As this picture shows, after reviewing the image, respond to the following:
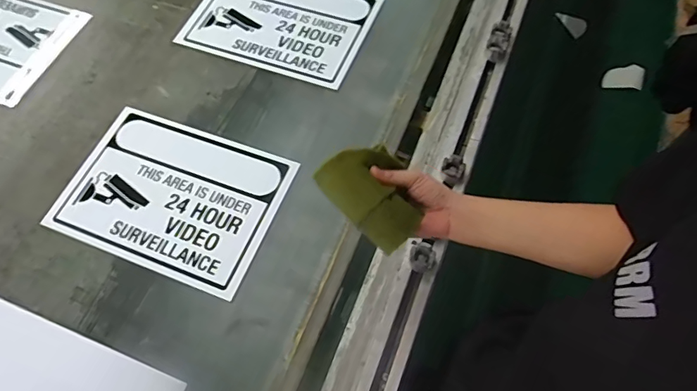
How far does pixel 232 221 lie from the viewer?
0.754 m

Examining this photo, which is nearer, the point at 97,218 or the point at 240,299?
the point at 240,299

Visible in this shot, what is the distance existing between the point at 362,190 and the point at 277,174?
34.9 cm

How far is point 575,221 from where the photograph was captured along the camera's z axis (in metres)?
0.469

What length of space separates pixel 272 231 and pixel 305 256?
0.208 feet

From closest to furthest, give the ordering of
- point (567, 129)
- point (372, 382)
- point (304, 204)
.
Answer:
point (372, 382)
point (304, 204)
point (567, 129)

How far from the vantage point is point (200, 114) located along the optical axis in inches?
34.48

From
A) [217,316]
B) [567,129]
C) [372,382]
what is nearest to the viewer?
[372,382]

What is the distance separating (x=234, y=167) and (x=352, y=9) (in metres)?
0.419

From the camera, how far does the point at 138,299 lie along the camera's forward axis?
70.4cm

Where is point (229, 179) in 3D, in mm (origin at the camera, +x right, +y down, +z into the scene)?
(-201, -27, 792)

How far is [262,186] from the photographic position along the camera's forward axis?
0.780 meters

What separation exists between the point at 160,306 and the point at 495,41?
70.9cm

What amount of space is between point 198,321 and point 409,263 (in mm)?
320

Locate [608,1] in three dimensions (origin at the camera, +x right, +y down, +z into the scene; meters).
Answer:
(1.020, -0.763, 1.836)

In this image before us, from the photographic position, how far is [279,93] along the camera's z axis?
2.869 ft

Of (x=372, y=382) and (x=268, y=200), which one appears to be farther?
(x=268, y=200)

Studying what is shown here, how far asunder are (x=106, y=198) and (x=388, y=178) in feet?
1.764

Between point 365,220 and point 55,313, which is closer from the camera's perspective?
point 365,220

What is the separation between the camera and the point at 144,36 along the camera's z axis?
0.959m

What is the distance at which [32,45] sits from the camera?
94.2cm

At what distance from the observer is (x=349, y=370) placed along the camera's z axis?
0.646m

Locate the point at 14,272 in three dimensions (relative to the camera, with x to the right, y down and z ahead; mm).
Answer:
(-527, 122, 739)
